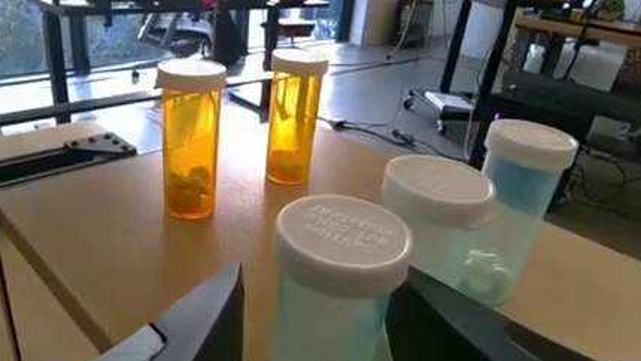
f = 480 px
the point at (x=257, y=287) distance from lens - 16.6 centimetres.
the point at (x=78, y=133) vs the point at (x=464, y=12) farther - The point at (x=464, y=12).
the point at (x=6, y=273) distance from viewpoint - 35.6 centimetres.
front-most of the point at (x=515, y=76), the point at (x=330, y=273) - The point at (x=330, y=273).
measured depth of the point at (x=143, y=342) - 6.5 centimetres.
the point at (x=78, y=133) → the point at (x=257, y=287) length - 52.5 centimetres.
